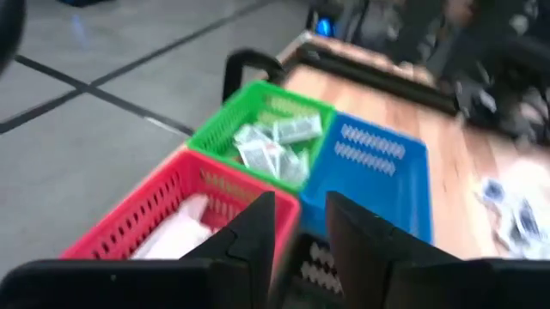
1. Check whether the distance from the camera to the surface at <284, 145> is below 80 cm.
yes
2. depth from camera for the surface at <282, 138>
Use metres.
0.351 m
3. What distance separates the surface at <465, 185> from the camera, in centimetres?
36.4 cm
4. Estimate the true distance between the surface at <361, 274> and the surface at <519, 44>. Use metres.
0.521 m
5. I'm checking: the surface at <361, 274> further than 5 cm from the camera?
yes
